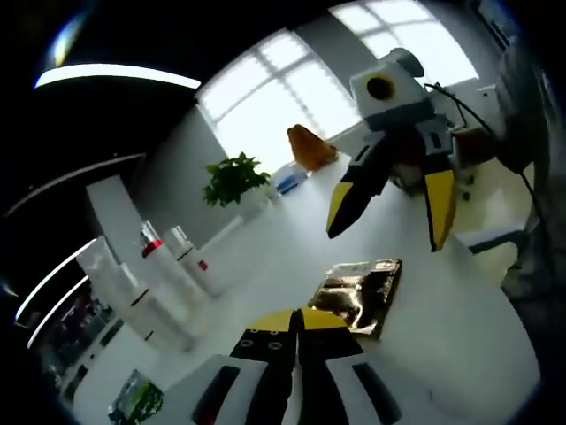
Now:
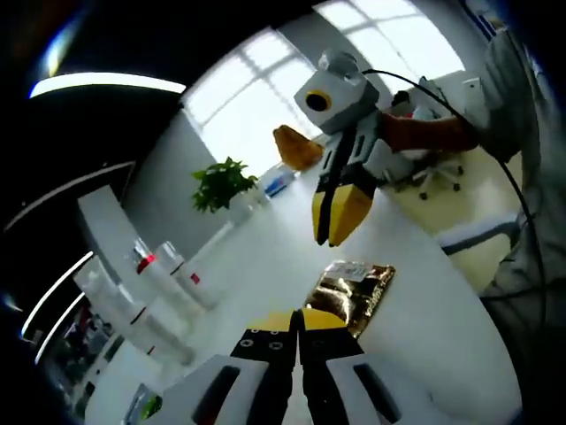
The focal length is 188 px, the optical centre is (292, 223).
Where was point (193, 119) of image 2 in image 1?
[207, 115]
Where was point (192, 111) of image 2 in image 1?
[206, 106]
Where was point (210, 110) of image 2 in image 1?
[225, 106]
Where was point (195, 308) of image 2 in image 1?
[199, 297]
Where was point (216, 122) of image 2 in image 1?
[230, 119]
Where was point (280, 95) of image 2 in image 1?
[296, 95]
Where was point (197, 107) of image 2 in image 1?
[212, 103]
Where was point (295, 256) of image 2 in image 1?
[307, 248]
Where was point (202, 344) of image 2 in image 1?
[206, 332]
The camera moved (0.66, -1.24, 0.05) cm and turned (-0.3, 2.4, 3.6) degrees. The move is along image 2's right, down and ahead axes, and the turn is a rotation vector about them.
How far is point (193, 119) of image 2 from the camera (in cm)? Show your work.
Match in image 1: (207, 115)
Lens distortion: too large to triangulate
Depth by eye ≈ 210.6 cm
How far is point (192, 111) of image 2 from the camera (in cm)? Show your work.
Match in image 1: (206, 106)
Lens distortion: too large to triangulate
Depth by eye ≈ 207.7 cm
